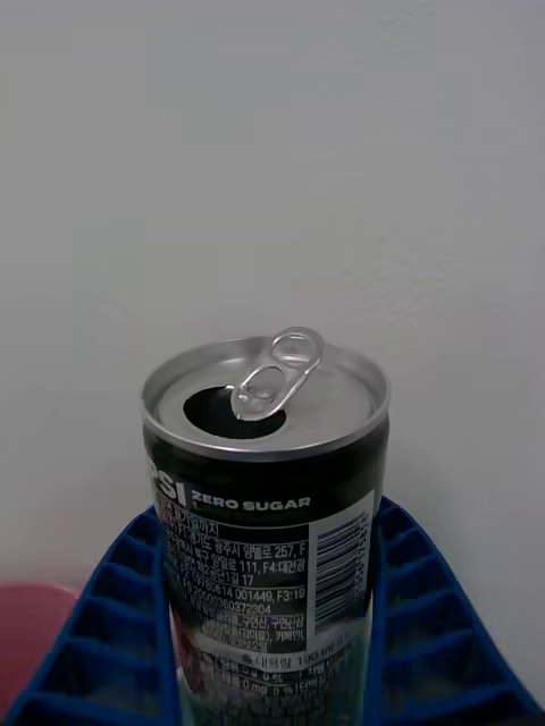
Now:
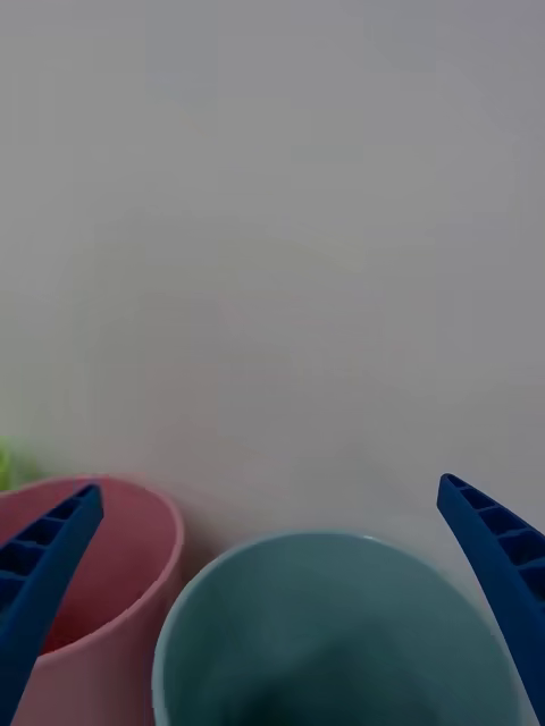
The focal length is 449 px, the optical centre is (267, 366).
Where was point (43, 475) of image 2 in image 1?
out of view
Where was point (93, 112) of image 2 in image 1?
out of view
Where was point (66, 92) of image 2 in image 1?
out of view
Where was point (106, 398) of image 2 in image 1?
out of view
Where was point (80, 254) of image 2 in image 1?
out of view
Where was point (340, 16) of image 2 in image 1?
out of view
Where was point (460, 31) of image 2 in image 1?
out of view
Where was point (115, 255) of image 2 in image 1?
out of view
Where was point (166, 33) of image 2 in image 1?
out of view
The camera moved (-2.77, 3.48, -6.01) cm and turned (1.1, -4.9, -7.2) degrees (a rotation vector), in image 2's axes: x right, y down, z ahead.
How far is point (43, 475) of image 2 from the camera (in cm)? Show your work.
Same point in image 1: out of view, so can't triangulate
Depth ≈ 41.5 cm
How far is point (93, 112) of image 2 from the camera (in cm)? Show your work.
Same point in image 1: out of view, so can't triangulate
Depth ≈ 29.8 cm
